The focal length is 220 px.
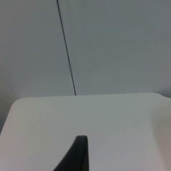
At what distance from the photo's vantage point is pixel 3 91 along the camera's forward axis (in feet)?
2.461

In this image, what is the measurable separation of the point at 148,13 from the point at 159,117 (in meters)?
0.303

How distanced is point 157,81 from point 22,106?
1.473 feet

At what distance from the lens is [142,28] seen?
0.567 metres

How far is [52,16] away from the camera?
1.812 ft

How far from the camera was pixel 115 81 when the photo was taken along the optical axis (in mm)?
699

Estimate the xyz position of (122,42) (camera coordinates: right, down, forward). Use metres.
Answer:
(0.101, -0.119, 0.598)

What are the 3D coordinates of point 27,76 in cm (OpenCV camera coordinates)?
(-18.1, -3.0, 69.7)

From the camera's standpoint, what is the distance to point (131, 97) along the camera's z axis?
28.53 inches

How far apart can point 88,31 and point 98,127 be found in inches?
10.89

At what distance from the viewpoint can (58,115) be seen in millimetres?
692

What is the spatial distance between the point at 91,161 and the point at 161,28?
389 mm

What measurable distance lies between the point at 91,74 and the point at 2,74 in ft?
0.916

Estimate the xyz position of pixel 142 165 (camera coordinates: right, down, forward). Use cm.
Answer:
(14.3, 19.9, 54.2)

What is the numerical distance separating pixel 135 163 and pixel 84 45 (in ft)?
1.115

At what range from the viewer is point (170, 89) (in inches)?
28.27

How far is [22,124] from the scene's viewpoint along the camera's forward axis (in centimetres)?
67.9

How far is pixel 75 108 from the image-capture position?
708 mm
